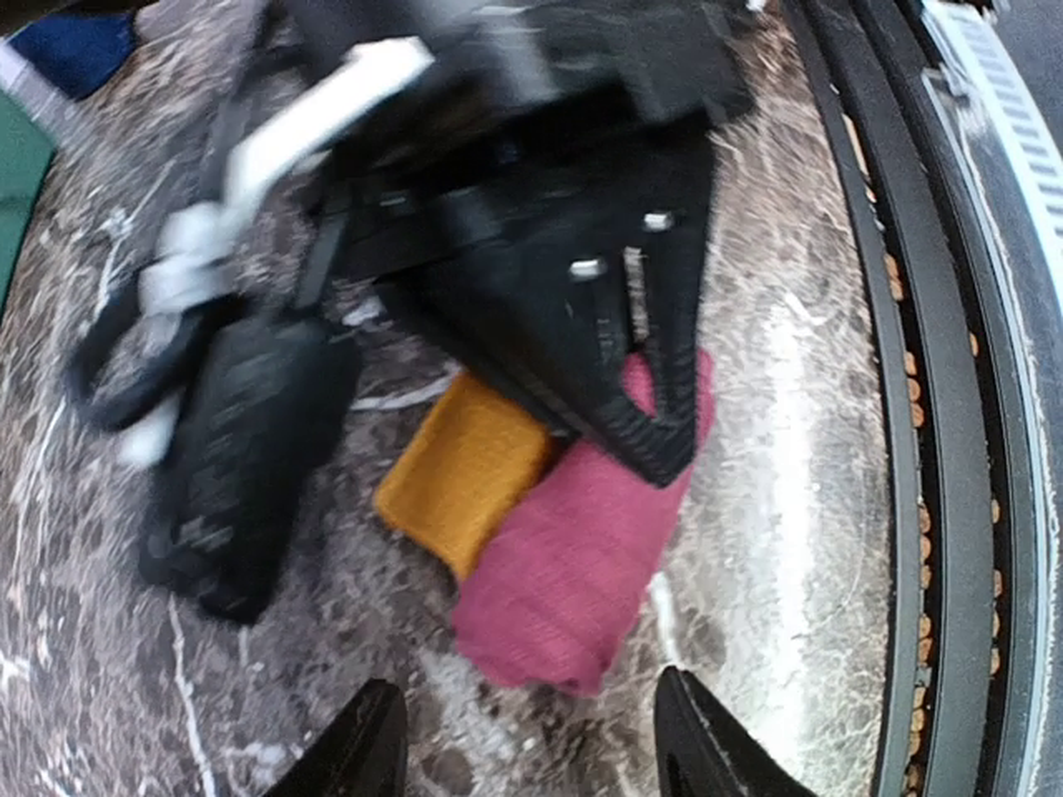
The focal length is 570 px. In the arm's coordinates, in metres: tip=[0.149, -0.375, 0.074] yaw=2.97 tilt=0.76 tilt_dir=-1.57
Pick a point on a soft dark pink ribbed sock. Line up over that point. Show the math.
Soft dark pink ribbed sock: pixel (552, 598)
Spot straight below the gripper: (548, 676)
Error right in the picture ≈ 0.001 m
Error up in the picture ≈ 0.017 m
Picture right, in the arm's axes = (cos(yaw), sin(yaw)) = (cos(2.97), sin(2.97)) = (-0.985, 0.171)
Picture up, in the arm's axes = (-sin(yaw), cos(yaw)) = (-0.171, -0.985)
Move = error right × picture right + error up × picture up = 0.001 × (-0.985, 0.171) + 0.017 × (-0.171, -0.985) = (-0.004, -0.017) m
New position = tip + move = (0.149, -0.375) + (-0.004, -0.017) = (0.145, -0.392) m
Distance to move = √((-0.004)² + (-0.017)²) = 0.017 m
Lined up to begin with (within 0.02 m)? 0.017 < 0.02, so yes
